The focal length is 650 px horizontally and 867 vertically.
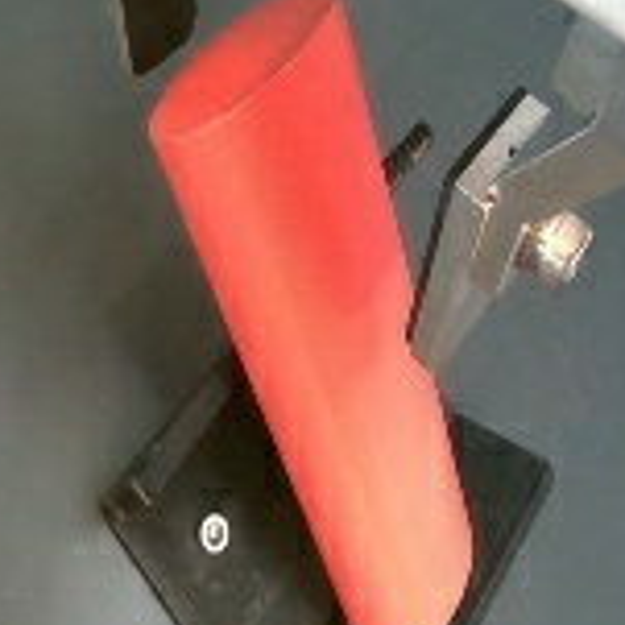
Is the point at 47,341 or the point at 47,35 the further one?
the point at 47,35

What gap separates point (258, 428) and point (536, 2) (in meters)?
0.238

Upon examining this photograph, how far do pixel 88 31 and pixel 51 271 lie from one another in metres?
0.076

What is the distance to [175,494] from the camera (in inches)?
8.46

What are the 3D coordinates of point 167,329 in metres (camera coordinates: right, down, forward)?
(-0.053, 0.004, 0.232)

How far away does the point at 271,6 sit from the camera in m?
0.153

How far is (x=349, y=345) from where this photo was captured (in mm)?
155

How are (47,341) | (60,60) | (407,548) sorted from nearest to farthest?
1. (407,548)
2. (47,341)
3. (60,60)

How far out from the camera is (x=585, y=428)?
0.994 ft

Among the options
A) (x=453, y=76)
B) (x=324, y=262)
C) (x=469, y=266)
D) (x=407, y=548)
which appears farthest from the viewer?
(x=453, y=76)

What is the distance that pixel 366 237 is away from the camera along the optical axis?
0.152m

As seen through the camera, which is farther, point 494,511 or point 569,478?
point 569,478

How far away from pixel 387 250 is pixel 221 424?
9.2cm

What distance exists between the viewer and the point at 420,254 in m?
0.285

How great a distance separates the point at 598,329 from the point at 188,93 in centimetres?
24.5

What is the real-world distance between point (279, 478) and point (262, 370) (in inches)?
3.25

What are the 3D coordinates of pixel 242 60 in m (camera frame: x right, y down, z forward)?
(-0.015, -0.041, 0.138)

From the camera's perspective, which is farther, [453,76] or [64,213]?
[453,76]

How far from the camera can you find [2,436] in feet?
0.664

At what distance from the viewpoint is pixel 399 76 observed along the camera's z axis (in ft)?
0.987

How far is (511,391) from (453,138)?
90 millimetres

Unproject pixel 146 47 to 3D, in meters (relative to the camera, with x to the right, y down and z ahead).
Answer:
(-0.040, -0.048, 0.152)

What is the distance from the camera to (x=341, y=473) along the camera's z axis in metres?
0.172
